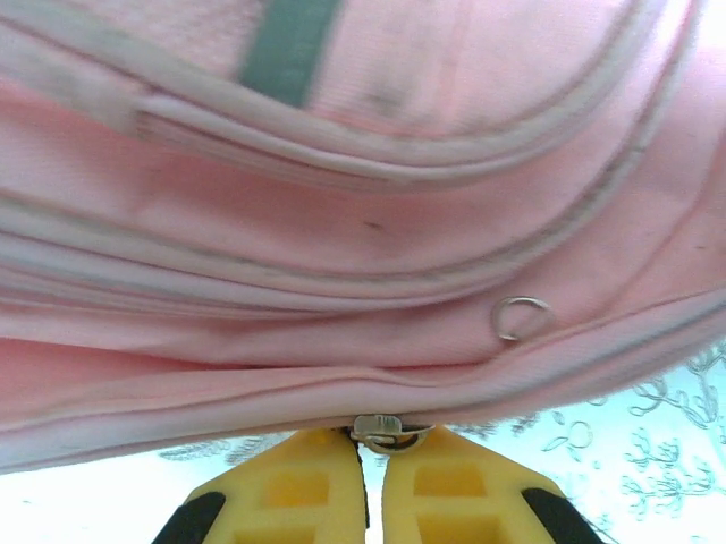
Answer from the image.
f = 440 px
(1) Please tell me the depth of the spot at [146, 340] as seen from the camera. Report lengths in centimetres.
Solution: 7.1 cm.
(2) depth from camera for the spot at [475, 461]
Report lengths in centimetres.
Solution: 7.1 cm.
(3) Range to the backpack seen at [340, 227]? Report lengths in centimetres.
Solution: 7.0 cm.
(4) Depth to the spot at [448, 523], please. Report lengths in centimetres.
Solution: 5.8 cm.
